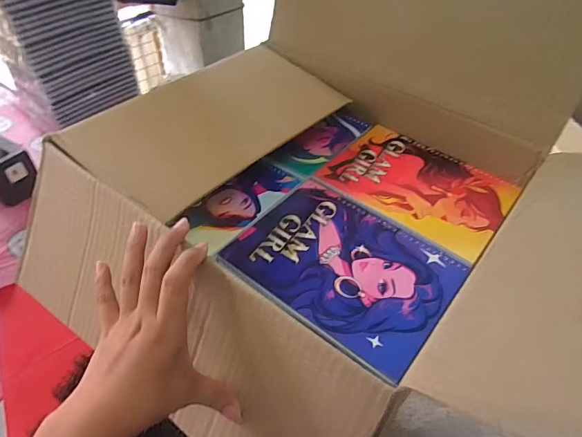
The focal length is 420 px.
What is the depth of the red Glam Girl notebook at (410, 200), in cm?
48.6
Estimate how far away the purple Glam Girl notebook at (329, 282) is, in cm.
40.3
